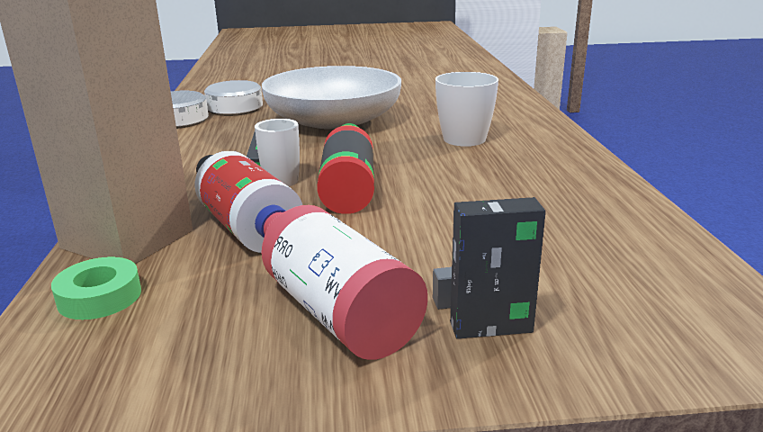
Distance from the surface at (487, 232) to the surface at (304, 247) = 12.9 cm
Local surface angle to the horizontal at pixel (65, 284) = 0°
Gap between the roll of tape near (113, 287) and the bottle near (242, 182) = 8.4 cm
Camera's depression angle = 25°
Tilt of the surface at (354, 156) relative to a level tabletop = 19°
